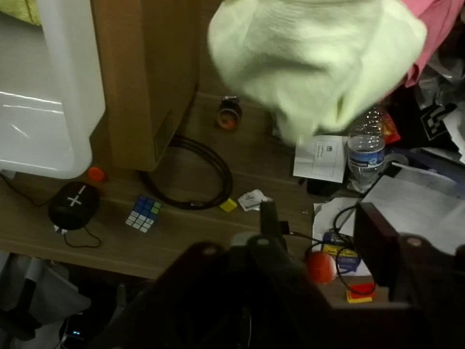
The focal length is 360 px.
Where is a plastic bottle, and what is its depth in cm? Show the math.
Position in the image: (366, 139)
Opposite edges: (348, 147), (384, 148)
Apparent size = √((384 - 348)² + (148 - 147)²) = 36 px
Physical size ≈ 6.3 cm
Distance from the camera = focal length × physical size / apparent size = 360 × 6.3 / 36 = 63.0 cm
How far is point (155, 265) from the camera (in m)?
1.060
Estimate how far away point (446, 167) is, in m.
0.639
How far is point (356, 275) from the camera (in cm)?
96.2
